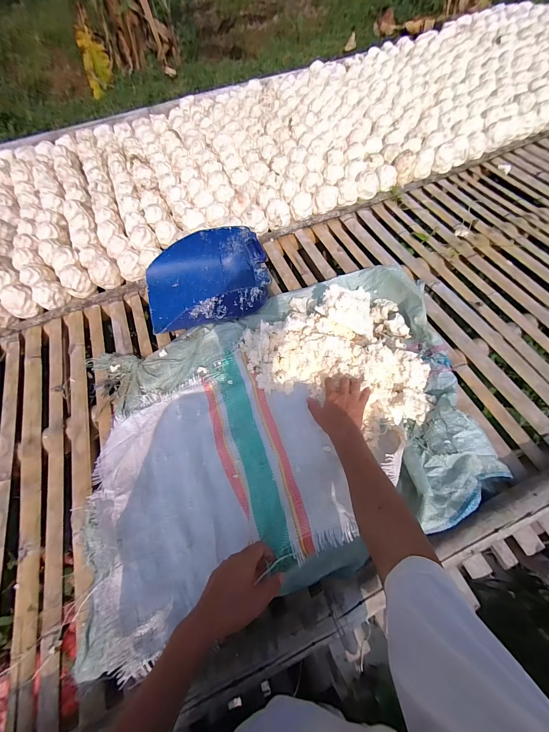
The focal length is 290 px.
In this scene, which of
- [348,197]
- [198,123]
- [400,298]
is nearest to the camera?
[400,298]

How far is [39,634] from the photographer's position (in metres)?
0.50

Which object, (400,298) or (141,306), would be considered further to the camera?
(141,306)

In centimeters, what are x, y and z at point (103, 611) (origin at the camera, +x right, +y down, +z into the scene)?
(-28.6, 41.1, 48.1)

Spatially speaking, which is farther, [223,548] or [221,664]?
[223,548]

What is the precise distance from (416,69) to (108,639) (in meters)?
2.18

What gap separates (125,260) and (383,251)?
804mm

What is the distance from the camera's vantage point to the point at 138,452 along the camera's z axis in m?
0.62

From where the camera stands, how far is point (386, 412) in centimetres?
64.1

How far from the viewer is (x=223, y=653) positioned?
16.66 inches

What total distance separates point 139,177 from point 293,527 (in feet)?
4.08

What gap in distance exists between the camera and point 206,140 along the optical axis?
1.18m

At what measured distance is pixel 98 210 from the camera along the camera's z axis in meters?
0.98

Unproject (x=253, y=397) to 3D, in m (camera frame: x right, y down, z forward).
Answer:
(-0.050, 0.075, 0.692)

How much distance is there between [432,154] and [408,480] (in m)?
1.13

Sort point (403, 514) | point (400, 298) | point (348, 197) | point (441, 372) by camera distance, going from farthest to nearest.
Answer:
point (348, 197) → point (400, 298) → point (441, 372) → point (403, 514)

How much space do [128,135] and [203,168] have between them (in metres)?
0.43

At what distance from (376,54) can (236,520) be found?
2.12 m

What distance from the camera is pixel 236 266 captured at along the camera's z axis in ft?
2.98

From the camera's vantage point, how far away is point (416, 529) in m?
0.36

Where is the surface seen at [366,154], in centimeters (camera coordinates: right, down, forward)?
(34.2, -78.3, 106.2)

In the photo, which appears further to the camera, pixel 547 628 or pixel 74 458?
pixel 547 628

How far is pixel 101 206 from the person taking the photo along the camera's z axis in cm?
96.9
